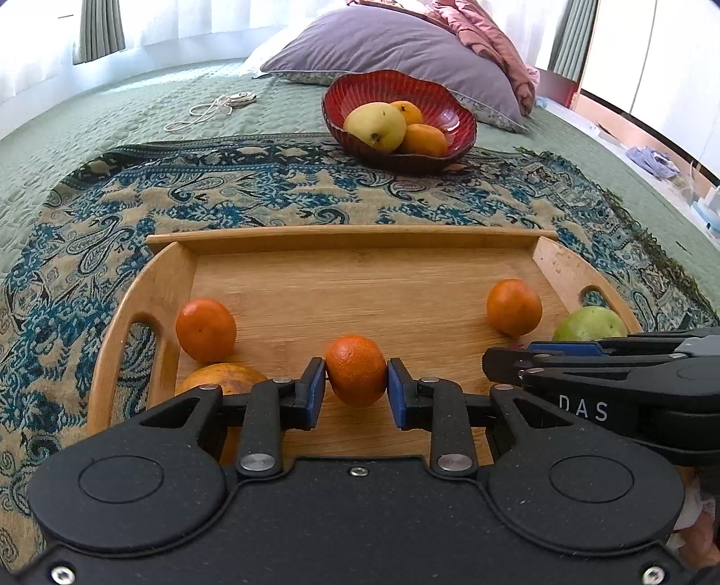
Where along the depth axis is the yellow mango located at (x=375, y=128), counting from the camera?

About 36.5 cm.

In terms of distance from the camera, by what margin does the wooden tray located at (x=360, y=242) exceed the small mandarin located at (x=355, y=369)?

About 12.0 cm.

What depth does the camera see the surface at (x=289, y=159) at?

About 37.7 cm.

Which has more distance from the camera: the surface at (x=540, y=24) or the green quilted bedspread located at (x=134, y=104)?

The surface at (x=540, y=24).

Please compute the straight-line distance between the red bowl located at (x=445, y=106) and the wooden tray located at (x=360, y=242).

About 32.9 cm.

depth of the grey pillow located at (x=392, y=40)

About 66.7 cm.

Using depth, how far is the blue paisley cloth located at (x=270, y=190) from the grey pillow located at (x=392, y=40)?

About 63.5 cm.

